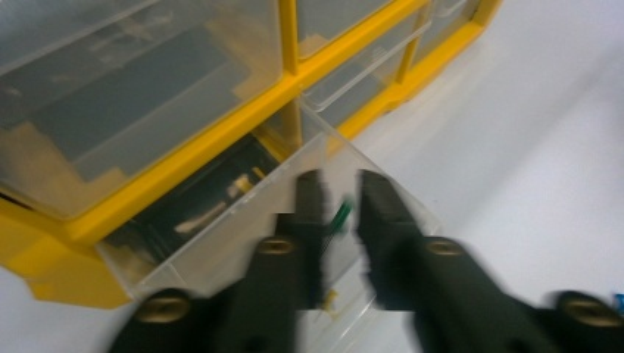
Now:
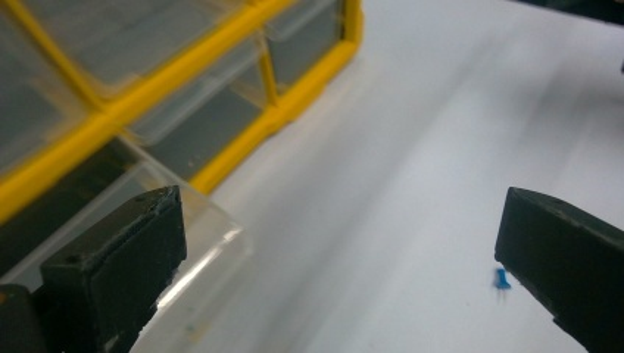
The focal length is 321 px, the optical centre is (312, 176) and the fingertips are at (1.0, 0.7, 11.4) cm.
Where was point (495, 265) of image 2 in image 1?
[614, 288]
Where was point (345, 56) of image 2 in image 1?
[470, 39]
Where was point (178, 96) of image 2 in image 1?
[350, 64]
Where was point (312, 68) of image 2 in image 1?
[438, 47]
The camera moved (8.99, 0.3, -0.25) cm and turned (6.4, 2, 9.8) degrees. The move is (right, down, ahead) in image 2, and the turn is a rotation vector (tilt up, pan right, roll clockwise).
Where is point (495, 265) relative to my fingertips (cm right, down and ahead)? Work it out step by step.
Match in image 1: (614, 288)
Lens distortion: small
Without the rotation = (614, 288) rotated by (-6.4, -2, -9.8) degrees = (621, 272)
Parallax in x = 621 - 495 = 126 px
Pixels from centre = 621 - 312 = 309 px
Depth = (focal length × move right - pixels from centre × move ahead) / parallax = (321 × 8.99 - 309 × (-0.25)) / 126 = (2885.79 - (-77.25)) / 126 = 2963.04 / 126 = 23.5 cm
Right of the camera ≈ 13.5 cm
Down from the camera ≈ 6.6 cm
From the fingertips = (right, down, depth) - fingertips = (13.5, 6.6, 23.5) - (1.0, 0.7, 11.4) = (12.5, 5.9, 12.1) cm
Between the fingers? no
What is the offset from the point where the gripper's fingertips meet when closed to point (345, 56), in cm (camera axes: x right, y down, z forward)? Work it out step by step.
Match in image 1: (470, 39)
Lens distortion: small
Without the rotation = (470, 39) rotated by (-6.4, -2, -9.8) degrees = (429, 59)
Parallax in x = 429 - 345 = 84 px
Pixels from centre = 429 - 312 = 117 px
Depth = (focal length × move right - pixels from centre × move ahead) / parallax = (321 × 8.99 - 117 × (-0.25)) / 84 = (2885.79 - (-29.25)) / 84 = 2915.04 / 84 = 34.7 cm
Right of the camera = (x - centre x) × depth / focal length = (345 - 312) × 34.7 / 321 = 3.6 cm
Down from the camera = (y - centre y) × depth / focal length = (56 - 176) × 34.7 / 321 = -13.0 cm
From the fingertips = (right, down, depth) - fingertips = (3.6, -13.0, 34.7) - (1.0, 0.7, 11.4) = (2.6, -13.7, 23.3) cm
Between the fingers? no
